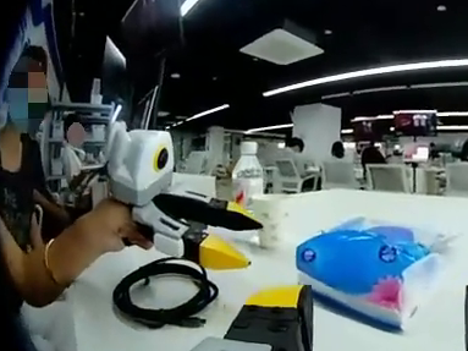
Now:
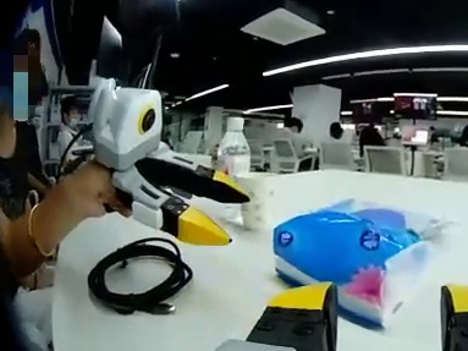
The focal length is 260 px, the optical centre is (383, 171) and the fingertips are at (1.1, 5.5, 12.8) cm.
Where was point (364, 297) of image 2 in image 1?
[383, 304]
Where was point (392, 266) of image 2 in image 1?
[408, 276]
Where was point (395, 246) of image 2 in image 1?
[409, 258]
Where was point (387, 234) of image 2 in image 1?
[402, 248]
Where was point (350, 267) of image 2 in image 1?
[370, 278]
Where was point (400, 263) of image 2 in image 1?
[414, 273]
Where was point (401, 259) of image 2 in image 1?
[415, 270]
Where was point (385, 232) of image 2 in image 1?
[400, 247]
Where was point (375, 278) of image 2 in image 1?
[393, 287]
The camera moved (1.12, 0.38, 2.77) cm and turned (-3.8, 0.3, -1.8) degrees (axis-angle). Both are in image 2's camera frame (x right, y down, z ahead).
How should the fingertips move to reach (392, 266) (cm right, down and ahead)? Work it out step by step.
Same point in image 1: (408, 276)
Lens distortion: too large to triangulate
Depth: about 19.5 cm
Right of the camera: about 0.7 cm
Down from the camera: about 7.5 cm
From the fingertips = (right, down, depth) - fingertips = (0.7, 7.5, 19.5) - (1.1, 5.5, 12.8) = (-0.4, 2.0, 6.7) cm
Between the fingers? no
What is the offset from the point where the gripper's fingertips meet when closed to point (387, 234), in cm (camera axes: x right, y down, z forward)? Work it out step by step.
Same point in image 1: (402, 248)
Lens distortion: small
Corrected for the turn = (402, 248) rotated by (3.8, -0.3, 1.8) degrees = (398, 230)
Disparity in x = 398 - 387 = 11 px
Pixels from centre = 398 - 383 = 15 px
Depth = (focal length * move right - pixels from centre * move ahead) / disparity = (260 * 1.12 - 15 * 2.77) / 11 = (291.2 - 41.55) / 11 = 249.65 / 11 = 22.7 cm
Right of the camera = (x - centre x) * depth / focal length = (387 - 383) * 22.7 / 260 = 0.3 cm
Down from the camera = (y - centre y) * depth / focal length = (234 - 171) * 22.7 / 260 = 5.5 cm
From the fingertips = (right, down, depth) - fingertips = (0.3, 5.5, 22.7) - (1.1, 5.5, 12.8) = (-0.8, 0.0, 9.9) cm
Between the fingers? no
